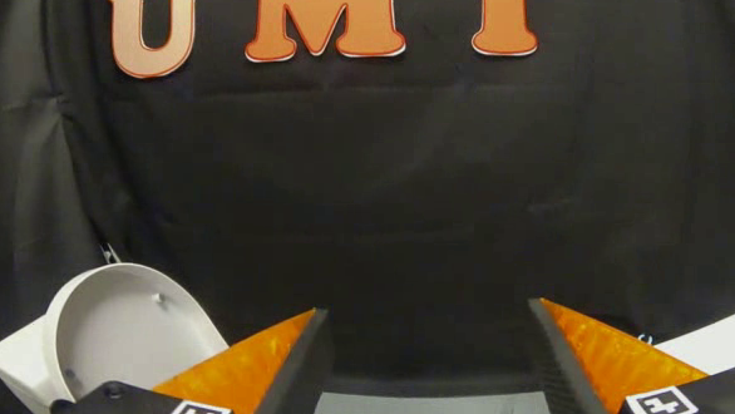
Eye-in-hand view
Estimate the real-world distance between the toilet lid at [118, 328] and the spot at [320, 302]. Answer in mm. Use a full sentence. The Euclidean distance from the toilet lid at [118, 328] to the spot at [320, 302] measures 714 millimeters.
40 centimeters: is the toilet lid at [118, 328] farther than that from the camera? Yes.
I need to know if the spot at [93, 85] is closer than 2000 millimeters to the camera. Yes.
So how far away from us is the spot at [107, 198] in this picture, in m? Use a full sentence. The spot at [107, 198] sits 1.134 meters from the camera.
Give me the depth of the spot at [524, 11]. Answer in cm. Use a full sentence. The z-distance from the camera to the spot at [524, 11] is 88.6 centimeters.
